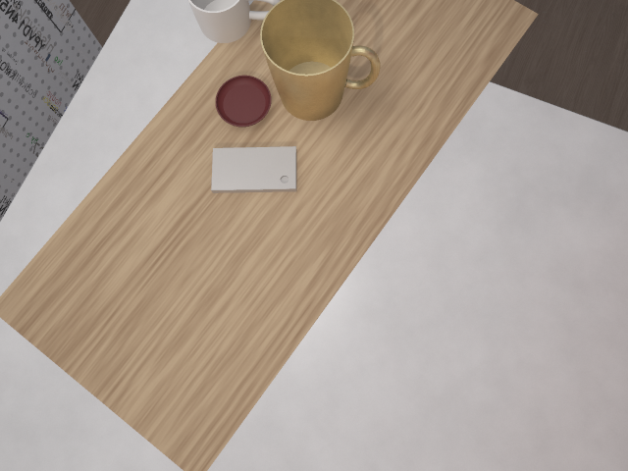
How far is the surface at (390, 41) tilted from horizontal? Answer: Around 0°.
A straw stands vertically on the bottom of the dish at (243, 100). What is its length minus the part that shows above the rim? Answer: Around 0.008 meters.
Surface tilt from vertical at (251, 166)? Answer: Around 90°.
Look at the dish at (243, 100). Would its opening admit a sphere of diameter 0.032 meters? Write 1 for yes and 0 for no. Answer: 1
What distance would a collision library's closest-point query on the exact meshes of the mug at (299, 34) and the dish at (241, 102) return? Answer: Around 0.010 meters.
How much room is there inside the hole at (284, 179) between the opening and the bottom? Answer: Around 0.004 meters.
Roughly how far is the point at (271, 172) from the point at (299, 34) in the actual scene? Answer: Around 0.159 meters.
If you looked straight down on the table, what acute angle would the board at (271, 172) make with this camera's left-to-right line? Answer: Around 0°.
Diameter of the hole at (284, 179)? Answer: Around 0.010 meters.
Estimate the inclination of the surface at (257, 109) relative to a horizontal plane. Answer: Around 1°.
